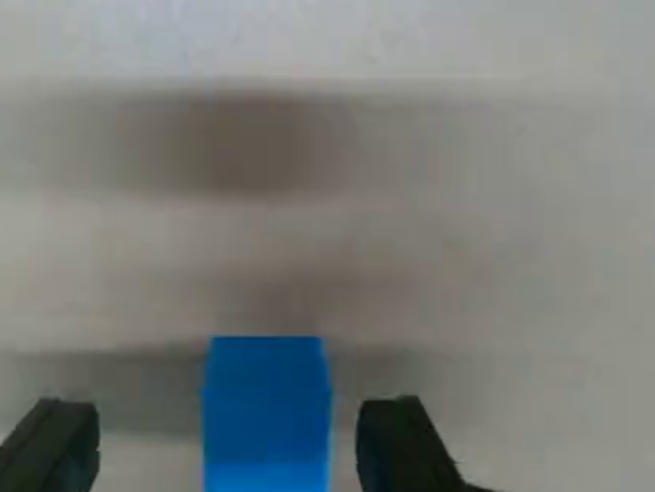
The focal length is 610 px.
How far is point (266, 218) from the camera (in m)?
0.187
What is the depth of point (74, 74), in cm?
17.4
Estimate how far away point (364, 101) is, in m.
0.178
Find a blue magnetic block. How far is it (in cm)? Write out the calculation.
Location: (266, 420)
Endpoints: (200, 421), (331, 421)
Apparent size = 331 - 200 = 131 px
Real size ≈ 3.5 cm
Depth = focal length × real size / apparent size = 610 × 3.5 / 131 = 16.3 cm
